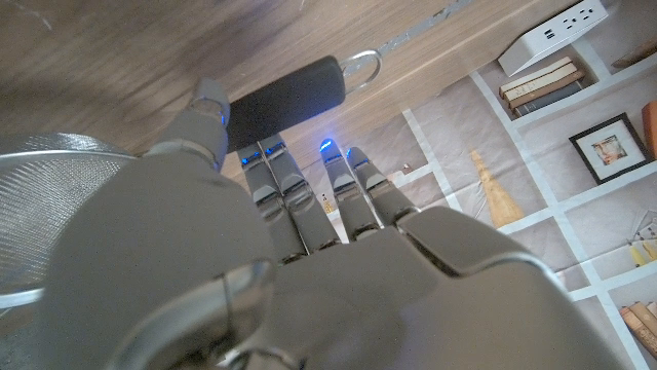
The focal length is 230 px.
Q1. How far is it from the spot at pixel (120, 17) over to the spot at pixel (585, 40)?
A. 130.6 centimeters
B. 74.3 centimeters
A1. B.

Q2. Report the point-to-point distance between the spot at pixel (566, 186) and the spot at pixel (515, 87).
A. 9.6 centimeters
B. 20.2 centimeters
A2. B.

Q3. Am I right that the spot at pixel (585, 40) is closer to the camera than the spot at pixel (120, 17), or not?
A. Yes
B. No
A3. B.

